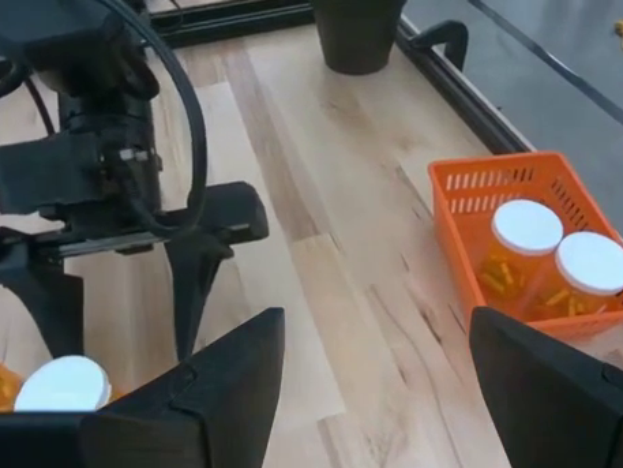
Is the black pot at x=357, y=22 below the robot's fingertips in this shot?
No
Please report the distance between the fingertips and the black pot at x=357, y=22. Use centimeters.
Approximately 45 centimeters
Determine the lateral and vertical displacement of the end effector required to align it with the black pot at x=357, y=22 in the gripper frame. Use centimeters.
Right by 1 centimeter; up by 12 centimeters
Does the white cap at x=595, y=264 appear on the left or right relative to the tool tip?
Right
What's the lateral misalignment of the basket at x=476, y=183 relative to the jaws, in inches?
Right by 4 inches
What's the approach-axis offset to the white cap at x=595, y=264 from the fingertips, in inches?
Approximately 6 inches
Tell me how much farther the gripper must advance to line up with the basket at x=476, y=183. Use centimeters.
Approximately 27 centimeters
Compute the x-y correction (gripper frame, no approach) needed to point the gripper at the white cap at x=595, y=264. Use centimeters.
Right by 15 centimeters; down by 5 centimeters
